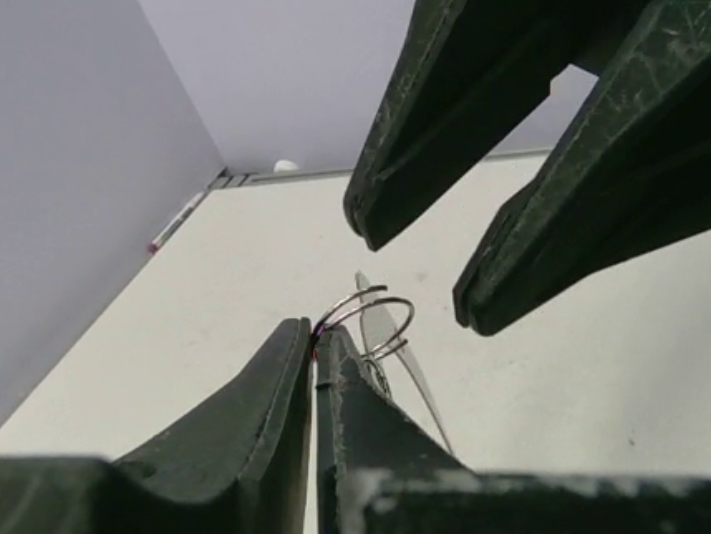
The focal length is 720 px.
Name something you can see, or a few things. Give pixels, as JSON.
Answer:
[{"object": "keyring", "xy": [388, 344]}]

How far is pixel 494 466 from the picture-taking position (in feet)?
1.506

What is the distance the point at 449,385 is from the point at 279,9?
20.32 inches

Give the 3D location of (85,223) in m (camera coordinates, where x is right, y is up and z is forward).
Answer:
(-0.321, 0.052, 0.842)

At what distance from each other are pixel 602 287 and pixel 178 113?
640 millimetres

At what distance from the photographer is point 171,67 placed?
956 mm

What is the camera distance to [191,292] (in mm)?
774

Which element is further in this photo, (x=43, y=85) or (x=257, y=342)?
(x=43, y=85)

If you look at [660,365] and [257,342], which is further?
[257,342]

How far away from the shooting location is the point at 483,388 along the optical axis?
20.25 inches

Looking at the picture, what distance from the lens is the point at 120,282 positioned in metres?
0.888

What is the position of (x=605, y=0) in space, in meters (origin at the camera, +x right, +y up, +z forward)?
(0.056, 0.060, 0.162)

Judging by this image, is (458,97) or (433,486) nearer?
(433,486)

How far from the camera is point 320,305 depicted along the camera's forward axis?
66.5 centimetres

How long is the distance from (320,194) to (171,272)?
0.195 m

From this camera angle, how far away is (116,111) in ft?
2.878

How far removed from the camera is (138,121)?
908mm

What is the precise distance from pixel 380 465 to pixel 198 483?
2.0 cm
